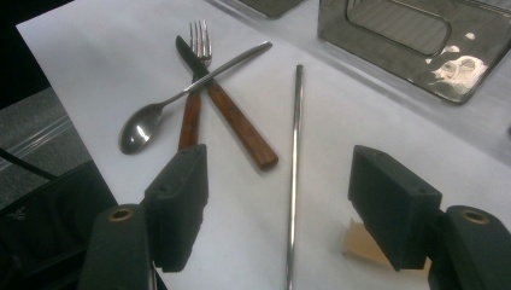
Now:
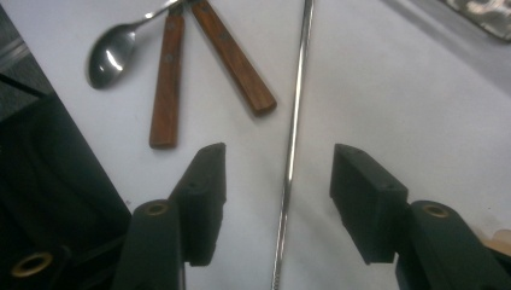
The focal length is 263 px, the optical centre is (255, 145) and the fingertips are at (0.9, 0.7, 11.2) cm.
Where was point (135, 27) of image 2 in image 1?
[162, 106]
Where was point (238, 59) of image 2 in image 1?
[244, 125]
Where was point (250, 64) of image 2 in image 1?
[254, 129]
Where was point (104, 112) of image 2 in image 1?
[131, 173]
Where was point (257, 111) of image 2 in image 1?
[262, 166]
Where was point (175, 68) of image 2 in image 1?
[193, 135]
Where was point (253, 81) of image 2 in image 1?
[258, 141]
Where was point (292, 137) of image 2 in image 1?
[292, 186]
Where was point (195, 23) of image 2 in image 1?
[210, 102]
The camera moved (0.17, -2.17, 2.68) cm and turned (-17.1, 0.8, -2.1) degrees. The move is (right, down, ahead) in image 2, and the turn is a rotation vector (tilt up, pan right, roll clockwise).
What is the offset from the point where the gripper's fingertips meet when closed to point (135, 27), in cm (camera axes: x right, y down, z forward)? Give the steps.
Match in image 1: (162, 106)
Lens distortion: small, but the parallax is too slight for a reliable depth
Estimated depth ≈ 18.3 cm
Right of the camera = (x - centre x) * depth / focal length = (135 - 255) * 18.3 / 263 = -8.3 cm
Down from the camera = (y - centre y) * depth / focal length = (27 - 145) * 18.3 / 263 = -8.2 cm
Offset = (right, down, depth) - fingertips = (-8.3, -8.2, 18.3) - (0.9, 0.7, 11.2) = (-9.2, -8.9, 7.1) cm
Would closing now pinch that exact spot? no
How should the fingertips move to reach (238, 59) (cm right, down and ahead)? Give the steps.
Match in image 1: (244, 125)
Lens distortion: small
Corrected for the turn = (244, 125) rotated by (17.1, -0.8, 2.1) degrees = (242, 41)
Shift in y = 41 - 59 = -18 px
Pixels from centre = 41 - 145 = -104 px
Depth = (focal length * move down - pixels from centre * move ahead) / shift = (263 * (-2.17) - (-104) * 2.68) / (-18) = (-570.71 - (-278.72)) / (-18) = -291.99 / (-18) = 16.2 cm
Right of the camera = (x - centre x) * depth / focal length = (238 - 255) * 16.2 / 263 = -1.0 cm
Down from the camera = (y - centre y) * depth / focal length = (59 - 145) * 16.2 / 263 = -5.3 cm
Offset = (right, down, depth) - fingertips = (-1.0, -5.3, 16.2) - (0.9, 0.7, 11.2) = (-1.9, -6.0, 5.0) cm
Would closing now pinch that exact spot? no
